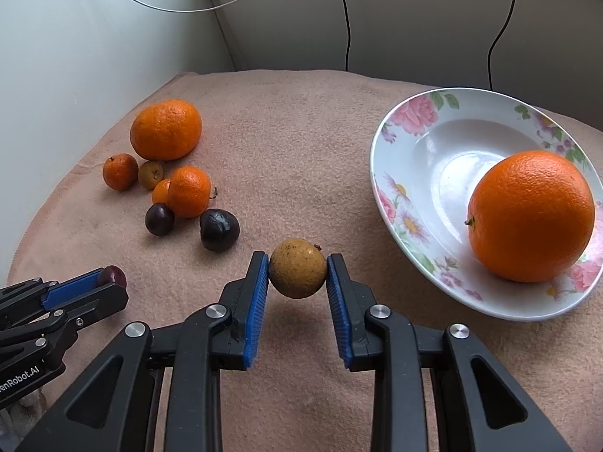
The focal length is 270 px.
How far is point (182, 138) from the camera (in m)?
0.223
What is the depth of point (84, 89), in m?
0.267
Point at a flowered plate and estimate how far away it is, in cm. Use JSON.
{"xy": [435, 145], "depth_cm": 16.9}
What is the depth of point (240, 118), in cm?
26.2
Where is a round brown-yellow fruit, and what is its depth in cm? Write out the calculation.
Pixel: (298, 264)
Endpoints: (269, 268), (326, 268)
Apparent size = 326 - 269 = 57 px
True size: about 2.5 cm
Distance = focal length * true size / apparent size = 270 * 2.5 / 57 = 11.8 cm
